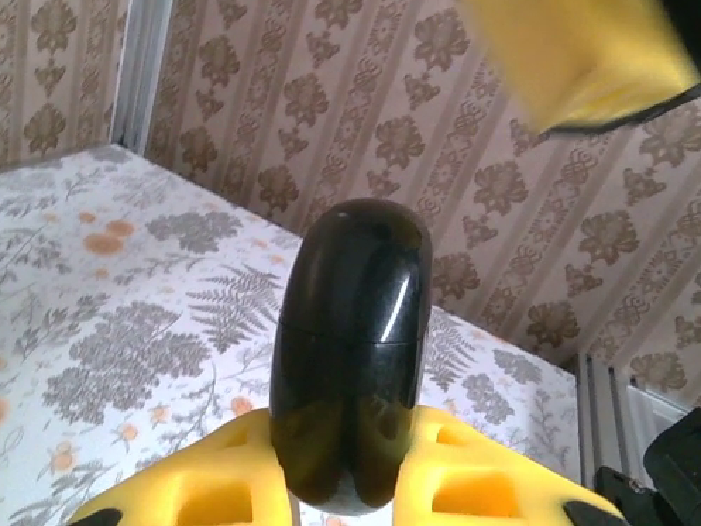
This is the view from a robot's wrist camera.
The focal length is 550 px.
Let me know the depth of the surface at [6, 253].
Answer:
51.2 cm.
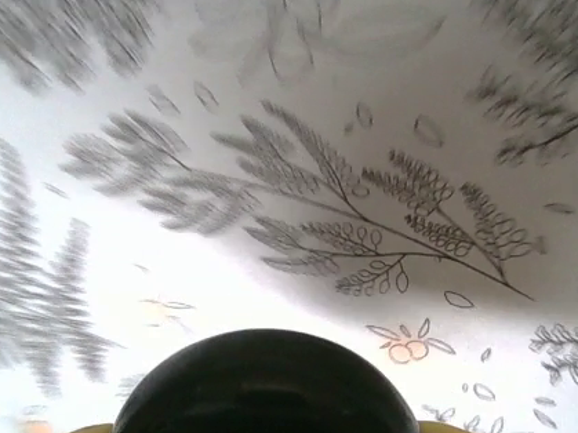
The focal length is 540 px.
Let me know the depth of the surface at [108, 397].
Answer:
15.2 cm.
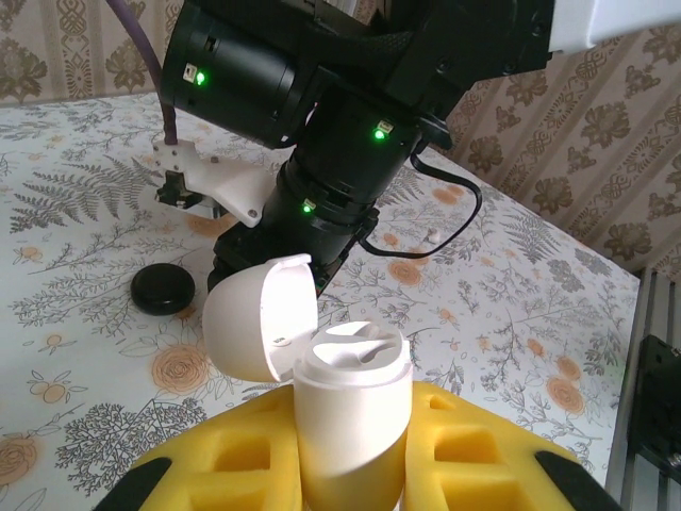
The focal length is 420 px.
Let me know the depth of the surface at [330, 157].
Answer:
21.1 cm.
